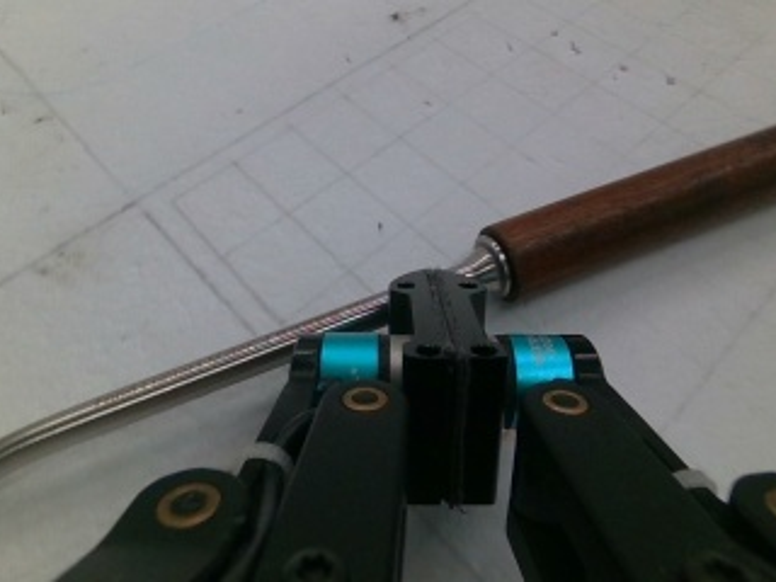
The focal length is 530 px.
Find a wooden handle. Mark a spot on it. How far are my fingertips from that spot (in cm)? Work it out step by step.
Where the fingertips would meet: pixel (425, 326), depth ≈ 11.4 cm
Wooden handle: pixel (578, 234), depth ≈ 11.7 cm
Forward = object depth - fingertip depth = 11.7 - 11.4 = 0.3 cm
Right of the fingertips ≈ 3.4 cm
Down from the fingertips ≈ -2.0 cm
Total distance = √(forward² + right² + down²) = √(0.3² + 3.4² + (-2.0)²) = 4.0 cm
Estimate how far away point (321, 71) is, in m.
0.161
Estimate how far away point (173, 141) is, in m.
0.146
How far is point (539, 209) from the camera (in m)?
0.123
